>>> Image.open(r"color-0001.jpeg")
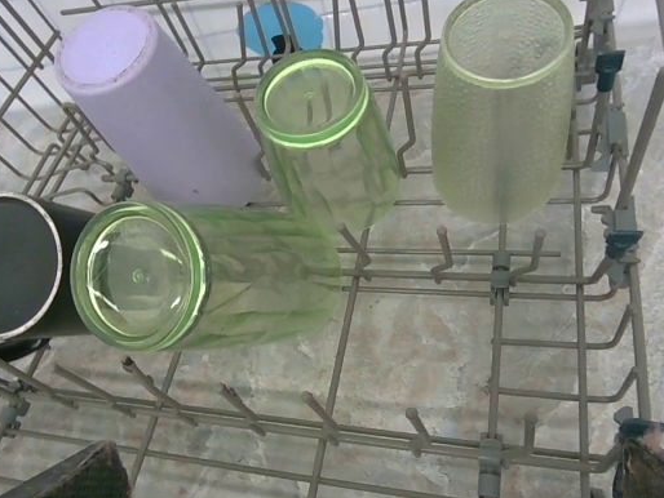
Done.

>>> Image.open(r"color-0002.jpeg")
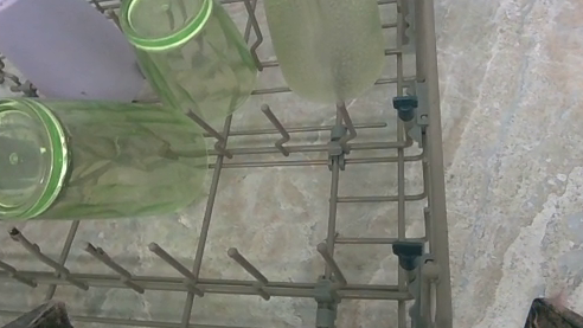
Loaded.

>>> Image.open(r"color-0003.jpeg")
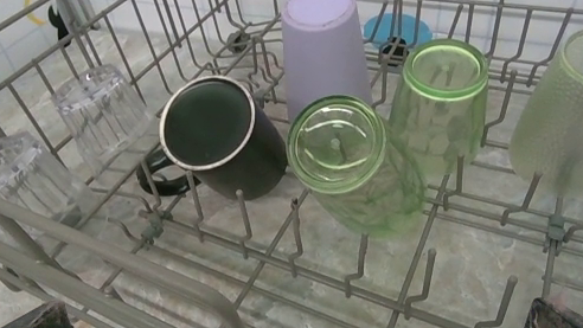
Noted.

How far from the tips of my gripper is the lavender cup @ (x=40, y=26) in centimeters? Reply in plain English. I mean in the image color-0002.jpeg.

Around 29.8cm, I'd say.

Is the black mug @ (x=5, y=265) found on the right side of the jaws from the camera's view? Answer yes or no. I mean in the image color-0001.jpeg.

no

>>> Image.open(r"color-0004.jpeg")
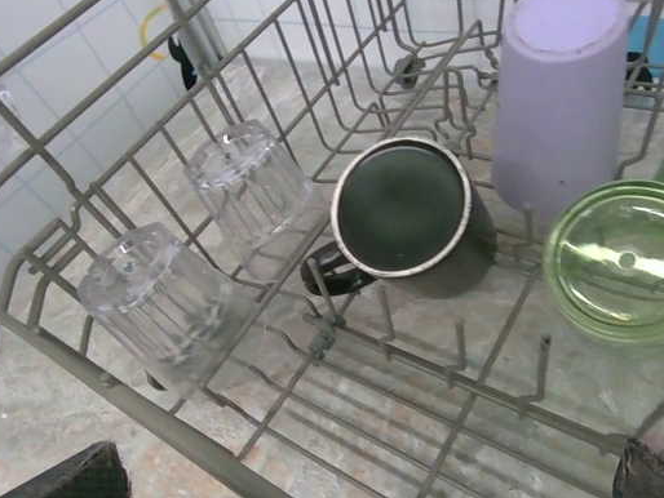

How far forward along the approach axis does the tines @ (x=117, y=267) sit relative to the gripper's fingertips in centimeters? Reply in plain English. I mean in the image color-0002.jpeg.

Looks like 20.7cm.

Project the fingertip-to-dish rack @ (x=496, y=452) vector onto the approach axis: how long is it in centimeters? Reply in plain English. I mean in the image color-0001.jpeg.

The dish rack @ (x=496, y=452) is 11.4cm ahead.

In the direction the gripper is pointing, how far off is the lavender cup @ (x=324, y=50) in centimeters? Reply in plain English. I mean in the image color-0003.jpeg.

29.5cm in the pointing direction.

